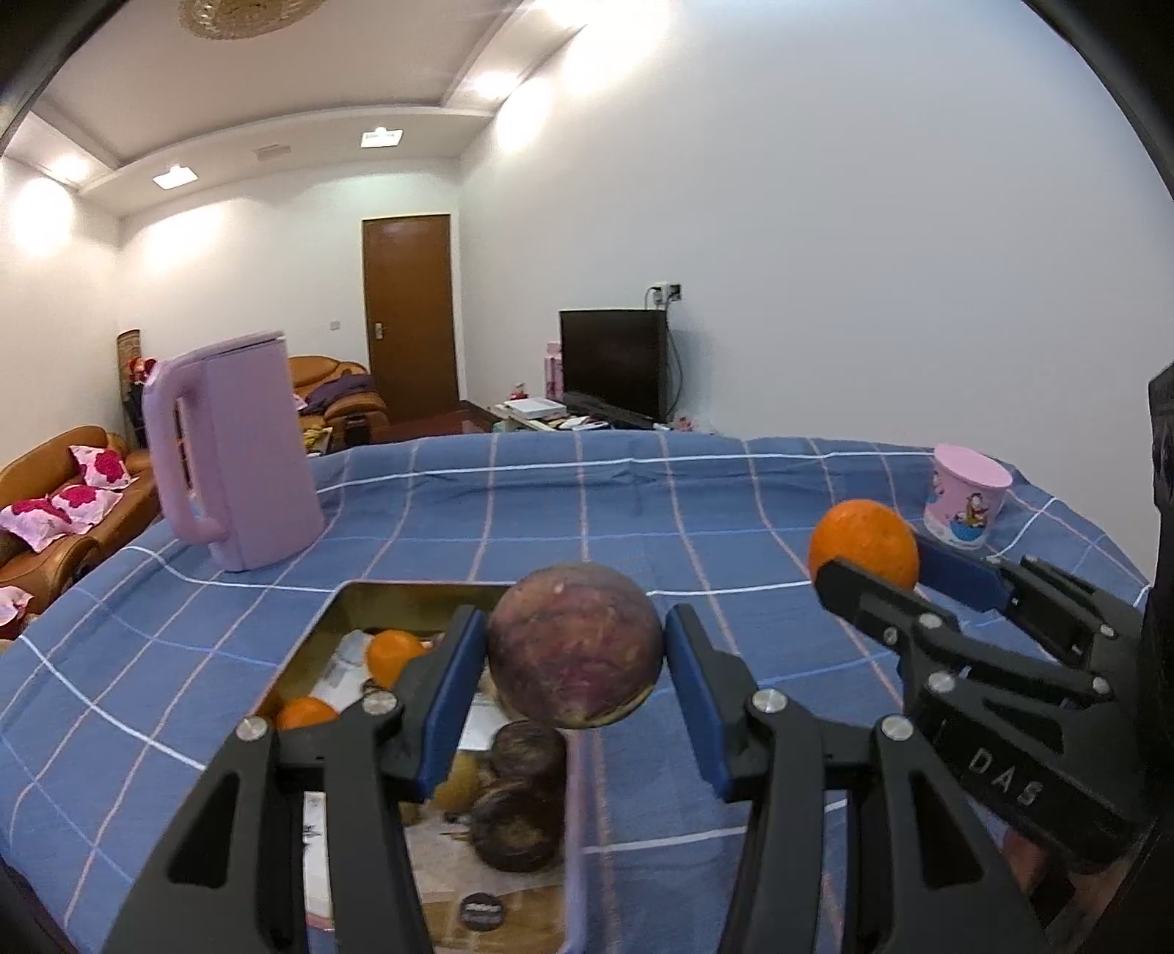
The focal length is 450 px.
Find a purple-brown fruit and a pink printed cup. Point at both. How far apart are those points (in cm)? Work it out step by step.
Purple-brown fruit: at (577, 641), depth ≈ 10.3 cm
Pink printed cup: at (955, 468), depth ≈ 32.8 cm
Difference in the image plane ≈ 38.7 cm
Depth difference = 32.8 - 10.3 = 22.5 cm
Straight-line distance = sqrt(difference in the image plane^2 + depth difference^2) = sqrt(38.7^2 + 22.5^2) = 44.8 cm
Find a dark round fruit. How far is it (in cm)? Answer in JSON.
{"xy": [515, 826], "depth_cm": 13.4}
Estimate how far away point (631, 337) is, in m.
1.693
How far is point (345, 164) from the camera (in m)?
2.940
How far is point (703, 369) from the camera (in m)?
1.604
